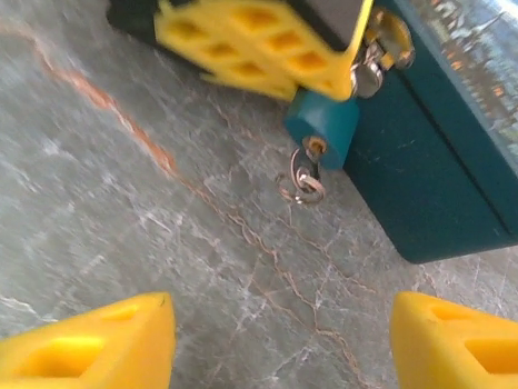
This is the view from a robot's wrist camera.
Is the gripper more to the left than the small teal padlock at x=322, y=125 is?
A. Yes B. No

A

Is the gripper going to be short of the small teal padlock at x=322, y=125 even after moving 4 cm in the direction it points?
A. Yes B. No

A

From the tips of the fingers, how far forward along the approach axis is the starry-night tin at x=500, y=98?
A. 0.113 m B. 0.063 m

B

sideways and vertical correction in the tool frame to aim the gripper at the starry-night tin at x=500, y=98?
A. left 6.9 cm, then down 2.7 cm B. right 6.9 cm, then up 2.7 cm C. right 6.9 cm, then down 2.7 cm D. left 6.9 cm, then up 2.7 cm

B

